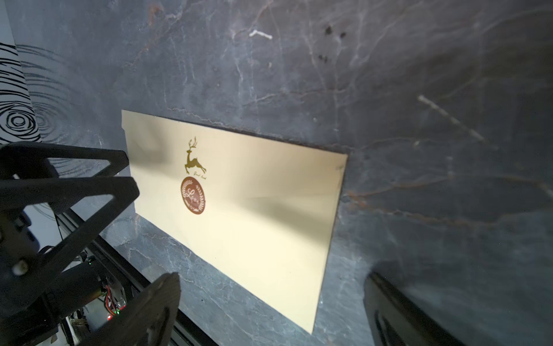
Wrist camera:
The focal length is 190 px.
1. Would the hand remain short of the cream envelope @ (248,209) following a 0.84 inches forward move along its axis? True or false?
True
2. How should I move, left or right, to get my gripper in line with the cream envelope?
left
